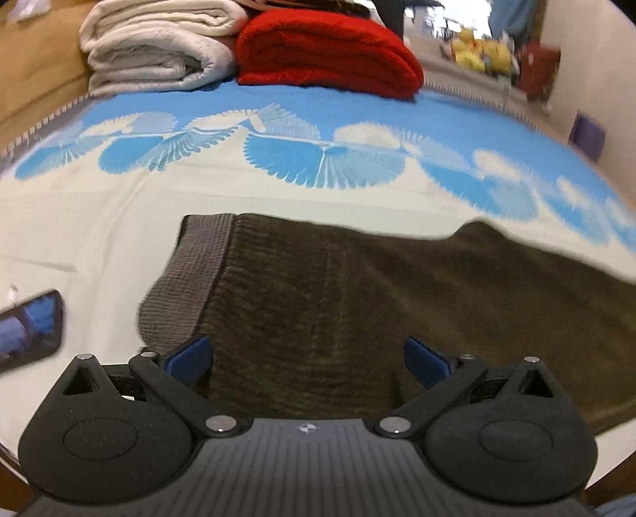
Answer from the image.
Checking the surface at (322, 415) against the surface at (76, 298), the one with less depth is the surface at (322, 415).
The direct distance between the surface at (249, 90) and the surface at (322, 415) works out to 818 mm.
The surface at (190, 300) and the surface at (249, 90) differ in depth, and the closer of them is the surface at (190, 300).
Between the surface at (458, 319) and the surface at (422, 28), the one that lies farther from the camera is the surface at (422, 28).
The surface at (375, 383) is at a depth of 169 mm.
